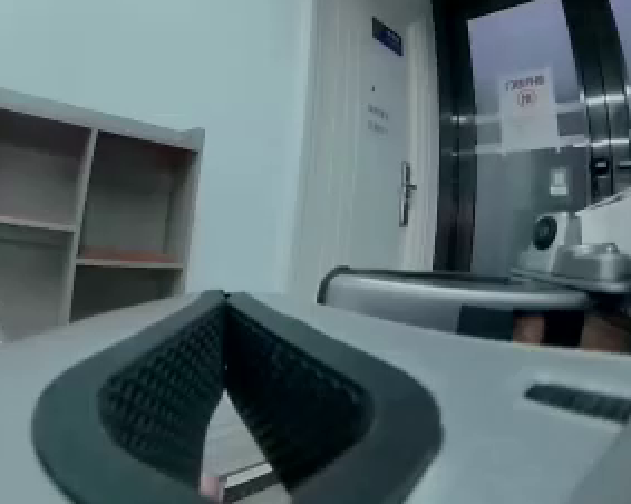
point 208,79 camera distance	33 inches
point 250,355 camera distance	4 inches
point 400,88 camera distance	68 inches
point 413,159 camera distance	74 inches
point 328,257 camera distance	56 inches
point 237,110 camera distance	37 inches
